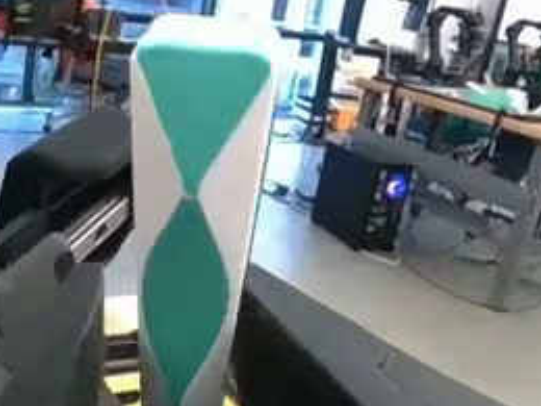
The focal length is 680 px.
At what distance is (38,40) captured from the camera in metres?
3.99

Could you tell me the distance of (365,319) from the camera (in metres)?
2.94

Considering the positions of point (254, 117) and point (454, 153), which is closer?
point (254, 117)

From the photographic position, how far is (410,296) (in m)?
3.25

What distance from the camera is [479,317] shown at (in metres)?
3.16

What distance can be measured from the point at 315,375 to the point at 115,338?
65.2 cm

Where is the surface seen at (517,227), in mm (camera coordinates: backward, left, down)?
(-3295, -1050, 106)

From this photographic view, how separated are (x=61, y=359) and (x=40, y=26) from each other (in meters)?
4.33

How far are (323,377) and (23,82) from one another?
14.706 feet

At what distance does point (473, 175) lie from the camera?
3.44 m

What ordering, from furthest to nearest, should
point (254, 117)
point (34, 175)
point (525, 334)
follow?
point (525, 334) > point (34, 175) > point (254, 117)

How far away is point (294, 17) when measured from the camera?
5058 mm

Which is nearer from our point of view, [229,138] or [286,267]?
[229,138]

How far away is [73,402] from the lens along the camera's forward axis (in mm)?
68

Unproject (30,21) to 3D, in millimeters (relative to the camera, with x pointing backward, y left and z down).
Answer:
(-3984, 1481, -1129)

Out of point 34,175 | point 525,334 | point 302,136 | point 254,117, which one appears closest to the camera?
point 254,117

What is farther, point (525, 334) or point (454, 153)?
point (454, 153)

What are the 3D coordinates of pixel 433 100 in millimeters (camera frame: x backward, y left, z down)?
(-3571, -772, -504)

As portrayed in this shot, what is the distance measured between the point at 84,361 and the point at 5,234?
0.345ft

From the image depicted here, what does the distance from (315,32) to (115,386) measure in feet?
15.65

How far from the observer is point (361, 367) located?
0.07 m

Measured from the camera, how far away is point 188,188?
0.253 feet

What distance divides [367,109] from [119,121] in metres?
4.15
